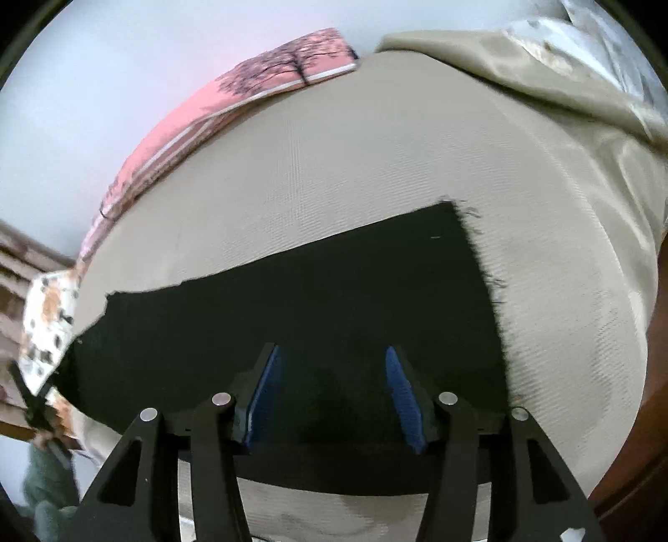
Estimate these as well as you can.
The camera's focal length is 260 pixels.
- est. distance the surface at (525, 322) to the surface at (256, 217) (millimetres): 262
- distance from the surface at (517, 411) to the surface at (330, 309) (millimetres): 148
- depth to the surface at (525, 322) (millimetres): 136
